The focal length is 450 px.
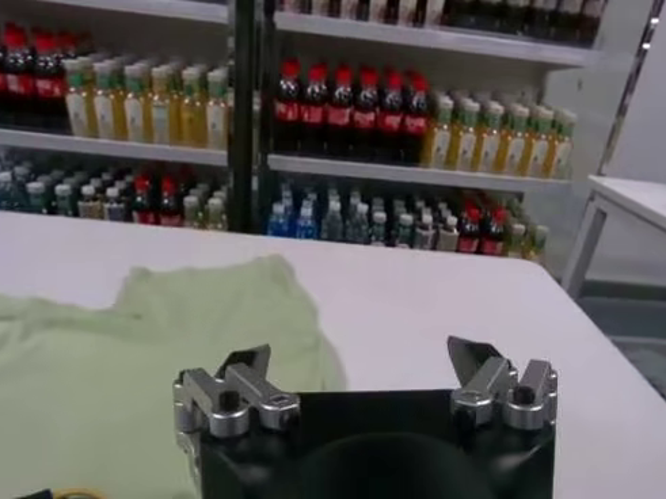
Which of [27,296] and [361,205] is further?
[361,205]

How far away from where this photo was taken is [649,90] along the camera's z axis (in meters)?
1.678

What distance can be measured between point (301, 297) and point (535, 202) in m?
1.269

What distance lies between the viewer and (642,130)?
1.745 metres

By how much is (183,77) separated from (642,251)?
203.8 cm

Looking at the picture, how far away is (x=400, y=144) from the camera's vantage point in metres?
1.267

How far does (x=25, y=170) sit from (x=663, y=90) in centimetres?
224.2

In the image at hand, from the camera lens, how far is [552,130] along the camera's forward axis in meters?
1.246

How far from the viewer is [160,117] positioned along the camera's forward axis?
1.221 metres

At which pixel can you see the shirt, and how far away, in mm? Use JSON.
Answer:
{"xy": [88, 353], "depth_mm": 366}

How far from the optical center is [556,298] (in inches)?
20.46

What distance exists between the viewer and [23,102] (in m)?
1.210

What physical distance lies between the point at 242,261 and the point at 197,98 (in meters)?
0.842

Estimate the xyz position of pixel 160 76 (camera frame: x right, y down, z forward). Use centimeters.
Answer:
(-44.9, -45.1, 119.4)

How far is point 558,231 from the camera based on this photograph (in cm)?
135.5

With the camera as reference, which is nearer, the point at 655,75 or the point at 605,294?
the point at 655,75

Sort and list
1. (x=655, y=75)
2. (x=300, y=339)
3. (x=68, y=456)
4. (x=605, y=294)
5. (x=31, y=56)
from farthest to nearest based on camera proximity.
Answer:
1. (x=605, y=294)
2. (x=655, y=75)
3. (x=31, y=56)
4. (x=300, y=339)
5. (x=68, y=456)

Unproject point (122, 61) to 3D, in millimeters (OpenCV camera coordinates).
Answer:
(-575, -514, 1256)
